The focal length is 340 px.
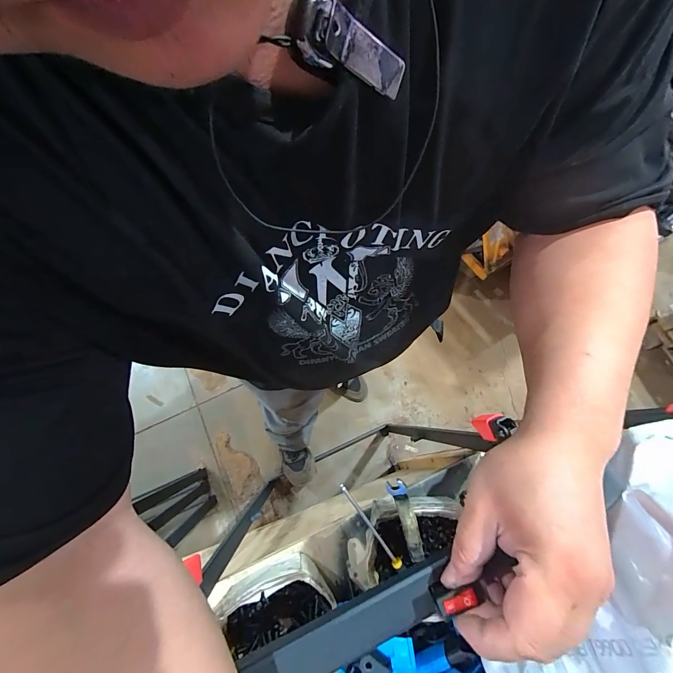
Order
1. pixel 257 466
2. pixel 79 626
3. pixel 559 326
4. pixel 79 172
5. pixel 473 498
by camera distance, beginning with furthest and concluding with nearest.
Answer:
pixel 257 466
pixel 559 326
pixel 473 498
pixel 79 626
pixel 79 172

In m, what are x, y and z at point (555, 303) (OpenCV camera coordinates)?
(0.179, -0.027, 0.277)

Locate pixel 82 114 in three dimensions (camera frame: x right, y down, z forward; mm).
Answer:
(-104, -91, 139)

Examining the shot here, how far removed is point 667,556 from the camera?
288mm

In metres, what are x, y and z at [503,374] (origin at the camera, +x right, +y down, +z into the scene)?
(0.686, 0.155, 1.392)

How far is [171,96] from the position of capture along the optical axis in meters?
0.15

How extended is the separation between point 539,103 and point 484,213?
9.2 centimetres

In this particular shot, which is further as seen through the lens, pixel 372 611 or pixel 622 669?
pixel 622 669

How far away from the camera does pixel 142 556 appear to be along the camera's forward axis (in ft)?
0.73

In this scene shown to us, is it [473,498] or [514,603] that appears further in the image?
[473,498]

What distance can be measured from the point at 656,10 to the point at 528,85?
0.222 feet

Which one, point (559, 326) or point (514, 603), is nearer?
point (514, 603)

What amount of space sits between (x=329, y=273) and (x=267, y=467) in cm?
115.6

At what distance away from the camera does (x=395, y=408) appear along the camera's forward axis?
53.65 inches

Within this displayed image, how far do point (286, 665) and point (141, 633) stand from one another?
0.355 ft

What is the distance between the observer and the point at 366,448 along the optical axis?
130.5cm

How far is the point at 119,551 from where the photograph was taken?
0.21m

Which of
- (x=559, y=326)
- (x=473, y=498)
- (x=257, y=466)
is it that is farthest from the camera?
(x=257, y=466)

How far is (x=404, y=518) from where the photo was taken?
46.6cm

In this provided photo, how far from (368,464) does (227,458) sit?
544 mm

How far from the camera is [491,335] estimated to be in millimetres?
1450

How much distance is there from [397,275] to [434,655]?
1.667ft

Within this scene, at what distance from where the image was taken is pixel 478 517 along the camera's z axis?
0.751ft
